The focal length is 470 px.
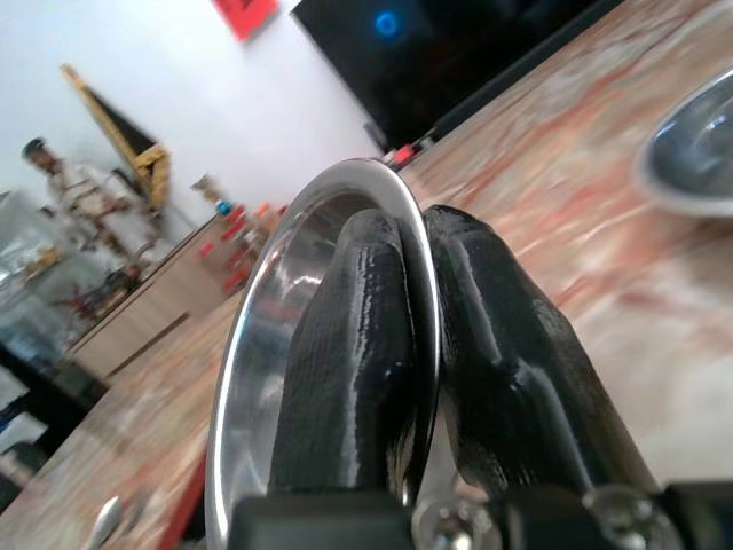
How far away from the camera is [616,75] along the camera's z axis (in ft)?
1.78

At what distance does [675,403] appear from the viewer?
19.5 cm

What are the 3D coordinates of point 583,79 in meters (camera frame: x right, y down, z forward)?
(0.290, -0.250, 0.610)

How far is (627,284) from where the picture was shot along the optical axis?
267mm

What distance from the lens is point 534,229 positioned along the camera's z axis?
15.38 inches

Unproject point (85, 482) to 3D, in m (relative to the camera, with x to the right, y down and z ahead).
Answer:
(-0.463, 0.356, 0.759)

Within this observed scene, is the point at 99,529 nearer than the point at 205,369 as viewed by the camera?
Yes

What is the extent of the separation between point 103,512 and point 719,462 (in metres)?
0.64

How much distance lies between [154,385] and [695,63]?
1048 millimetres

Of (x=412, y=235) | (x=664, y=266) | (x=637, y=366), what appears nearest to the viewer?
(x=412, y=235)

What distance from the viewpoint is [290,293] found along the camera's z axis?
18.1 centimetres

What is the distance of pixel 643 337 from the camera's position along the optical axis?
0.760 ft

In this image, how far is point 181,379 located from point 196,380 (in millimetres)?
96

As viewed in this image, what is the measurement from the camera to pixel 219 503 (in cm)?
14.7

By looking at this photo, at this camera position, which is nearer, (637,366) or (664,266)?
(637,366)

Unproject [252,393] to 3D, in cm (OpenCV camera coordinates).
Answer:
(-4.3, 4.8, 17.5)

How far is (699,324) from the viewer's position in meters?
0.21

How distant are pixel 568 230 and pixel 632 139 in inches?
4.61

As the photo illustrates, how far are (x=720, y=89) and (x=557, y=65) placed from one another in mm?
561

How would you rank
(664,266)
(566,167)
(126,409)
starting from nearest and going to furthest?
(664,266)
(566,167)
(126,409)

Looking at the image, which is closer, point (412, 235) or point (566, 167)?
point (412, 235)

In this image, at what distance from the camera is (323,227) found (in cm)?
16.3

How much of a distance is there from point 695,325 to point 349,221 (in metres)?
0.20
